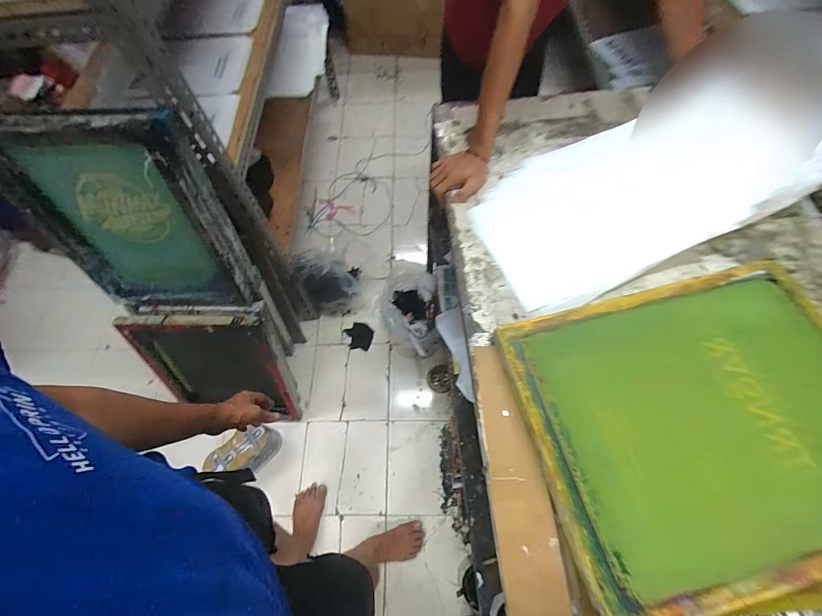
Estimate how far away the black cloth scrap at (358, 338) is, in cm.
149.6
